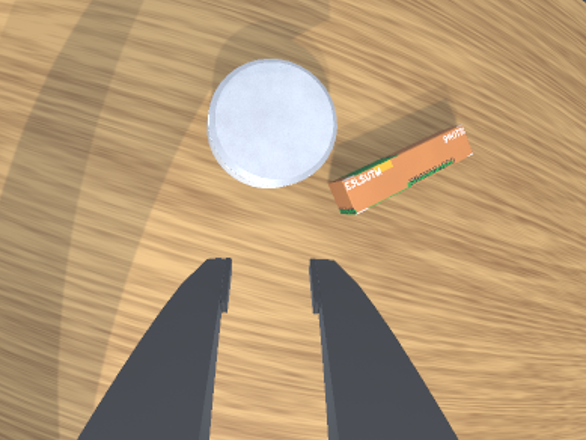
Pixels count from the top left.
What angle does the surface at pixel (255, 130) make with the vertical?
90 degrees.
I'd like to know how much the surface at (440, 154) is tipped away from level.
0 degrees.
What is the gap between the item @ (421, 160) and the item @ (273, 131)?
1.7 centimeters.
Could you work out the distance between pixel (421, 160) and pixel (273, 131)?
10.9 centimeters.
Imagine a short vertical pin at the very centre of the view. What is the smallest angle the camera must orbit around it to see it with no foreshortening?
76 degrees.
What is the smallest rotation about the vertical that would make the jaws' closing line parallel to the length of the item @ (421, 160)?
25 degrees.
